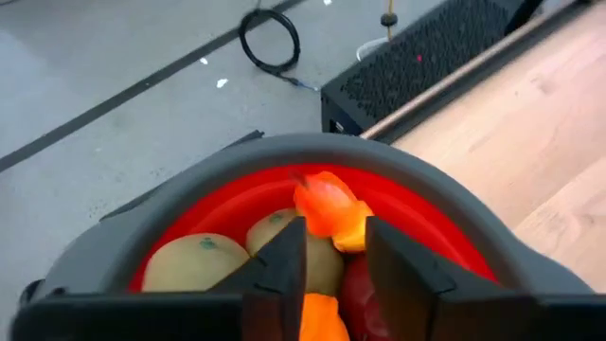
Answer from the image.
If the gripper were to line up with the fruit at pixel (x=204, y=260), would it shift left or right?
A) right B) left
B) left
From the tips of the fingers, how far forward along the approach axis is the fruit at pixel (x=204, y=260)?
0.6 inches.
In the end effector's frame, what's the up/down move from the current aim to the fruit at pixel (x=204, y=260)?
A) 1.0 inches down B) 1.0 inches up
A) 1.0 inches down
